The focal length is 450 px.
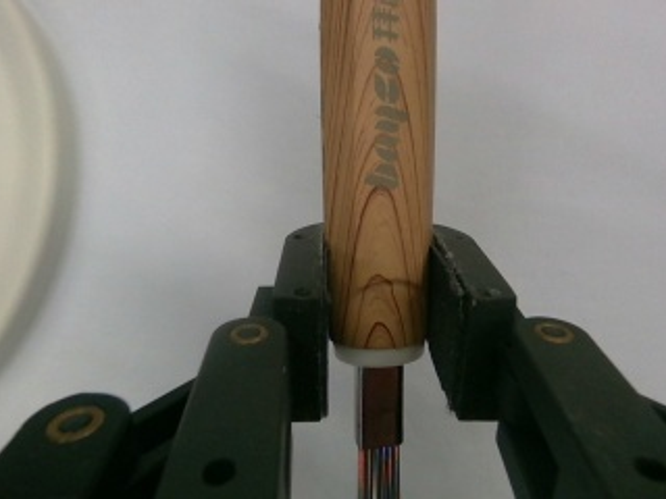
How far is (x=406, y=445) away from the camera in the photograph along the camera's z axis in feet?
0.47

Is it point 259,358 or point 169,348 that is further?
point 169,348

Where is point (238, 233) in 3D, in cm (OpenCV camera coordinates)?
(-3.2, -0.5, 15.6)

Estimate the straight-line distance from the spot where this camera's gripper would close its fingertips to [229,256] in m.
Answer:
0.07

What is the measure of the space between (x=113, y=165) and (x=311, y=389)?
12.3cm

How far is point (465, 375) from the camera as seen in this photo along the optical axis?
77mm

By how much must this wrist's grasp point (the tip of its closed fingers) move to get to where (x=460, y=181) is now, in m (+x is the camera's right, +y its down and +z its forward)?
(0.032, -0.030, 0.043)

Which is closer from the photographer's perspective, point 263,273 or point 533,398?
point 533,398

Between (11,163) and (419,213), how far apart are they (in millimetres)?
145

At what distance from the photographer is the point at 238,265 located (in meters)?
0.15

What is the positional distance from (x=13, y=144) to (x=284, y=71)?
0.10 m

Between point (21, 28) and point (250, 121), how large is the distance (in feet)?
0.28

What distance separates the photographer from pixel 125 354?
152mm

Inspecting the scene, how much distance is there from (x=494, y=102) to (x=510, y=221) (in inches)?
1.70

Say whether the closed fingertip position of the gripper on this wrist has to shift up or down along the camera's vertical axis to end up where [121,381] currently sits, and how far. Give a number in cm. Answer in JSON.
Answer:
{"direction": "down", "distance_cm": 3.7}

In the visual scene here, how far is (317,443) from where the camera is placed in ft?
0.48

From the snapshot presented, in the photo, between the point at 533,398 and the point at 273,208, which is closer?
the point at 533,398

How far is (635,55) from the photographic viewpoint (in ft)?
0.52

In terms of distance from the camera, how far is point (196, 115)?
163 millimetres

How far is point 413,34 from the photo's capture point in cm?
8.1

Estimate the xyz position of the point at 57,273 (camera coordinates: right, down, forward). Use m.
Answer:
(-0.093, 0.008, 0.156)

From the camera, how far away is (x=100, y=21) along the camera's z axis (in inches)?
6.67

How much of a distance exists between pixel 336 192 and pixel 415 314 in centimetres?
2.9

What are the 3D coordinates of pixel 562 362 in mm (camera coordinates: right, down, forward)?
(33, 16, 64)

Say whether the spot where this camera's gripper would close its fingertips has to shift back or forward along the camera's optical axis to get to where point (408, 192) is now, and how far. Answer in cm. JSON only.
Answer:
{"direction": "back", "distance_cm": 2.7}
